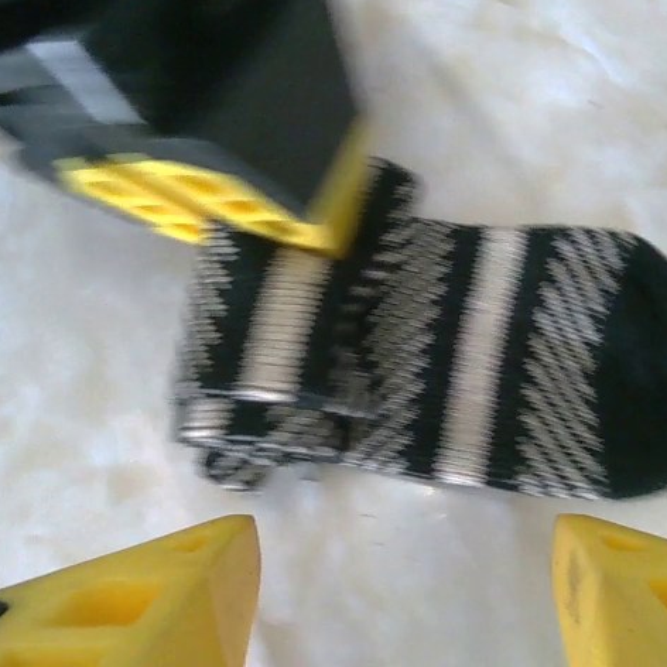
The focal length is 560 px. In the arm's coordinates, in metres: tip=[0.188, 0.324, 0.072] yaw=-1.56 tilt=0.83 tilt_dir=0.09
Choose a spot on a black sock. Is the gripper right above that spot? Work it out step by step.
Black sock: at (486, 363)
Going straight down, the gripper lands at: (422, 546)
Offset right in the image ~ 0.020 m
Offset up in the image ~ 0.047 m
Image right, in the arm's axes = (cos(yaw), sin(yaw)) = (cos(-1.56), sin(-1.56)) = (0.011, -1.000)
Image up, in the arm's axes = (-sin(yaw), cos(yaw)) = (1.000, 0.011)
Move = offset right * image right + offset up * image up = 0.020 * (0.011, -1.000) + 0.047 * (1.000, 0.011) = (0.047, -0.019) m
New position = tip + move = (0.188, 0.324) + (0.047, -0.019) = (0.235, 0.305) m
Distance to move = sqrt(0.047**2 + (-0.019)**2) = 0.051 m
Lined up (within 0.02 m)? 0.051 >= 0.02, so no
